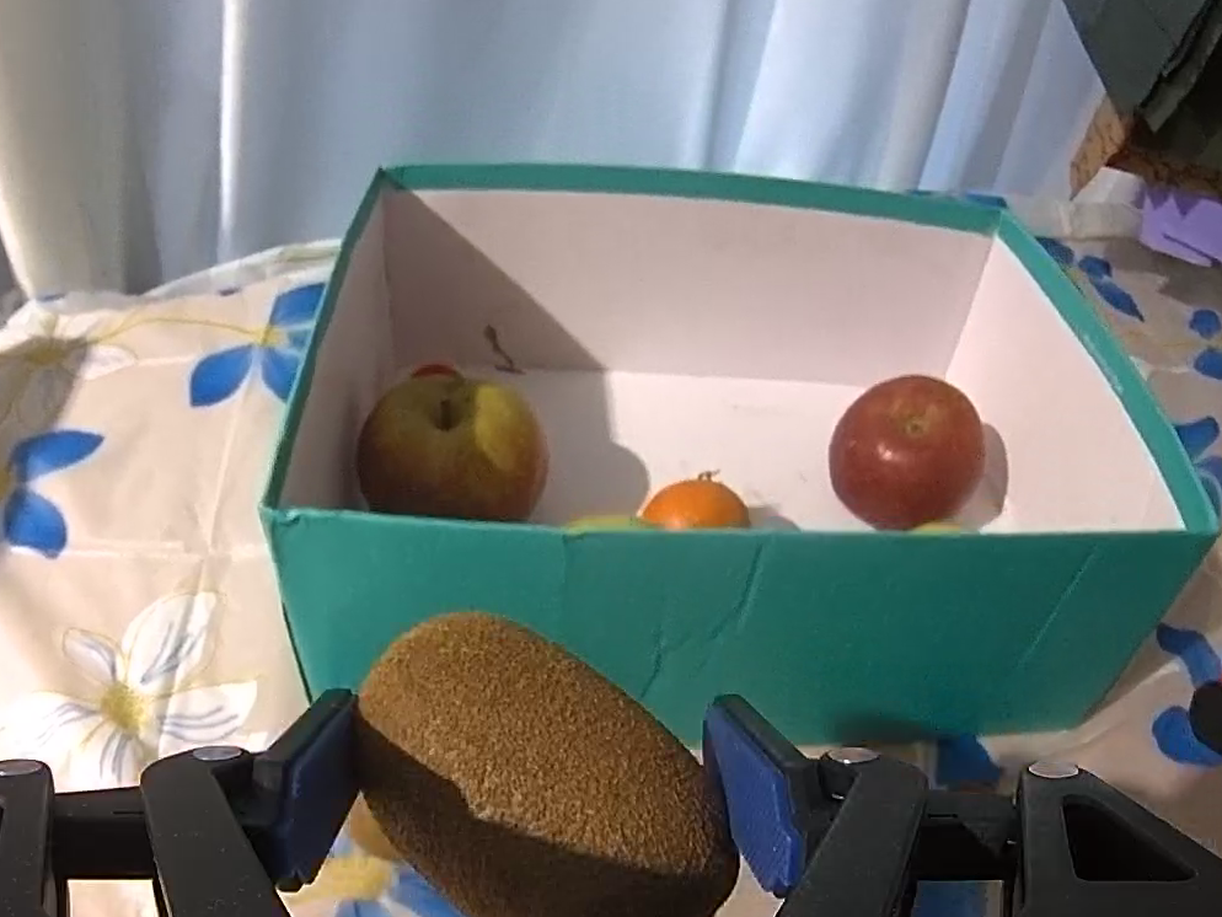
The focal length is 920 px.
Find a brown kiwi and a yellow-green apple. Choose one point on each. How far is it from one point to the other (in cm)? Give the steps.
Brown kiwi: pixel (541, 804), depth ≈ 12.0 cm
Yellow-green apple: pixel (451, 450), depth ≈ 31.4 cm
Difference in the image plane ≈ 6.3 cm
Depth difference = 31.4 - 12.0 = 19.4 cm
Total distance = √(difference in the image plane² + depth difference²) = √(6.3² + 19.4²) = 20.4 cm
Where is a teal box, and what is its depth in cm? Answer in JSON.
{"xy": [725, 626], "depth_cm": 24.2}
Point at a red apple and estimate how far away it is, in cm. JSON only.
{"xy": [906, 450], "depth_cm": 33.7}
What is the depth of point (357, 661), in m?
0.26
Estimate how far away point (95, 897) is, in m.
0.24
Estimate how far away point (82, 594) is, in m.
0.33
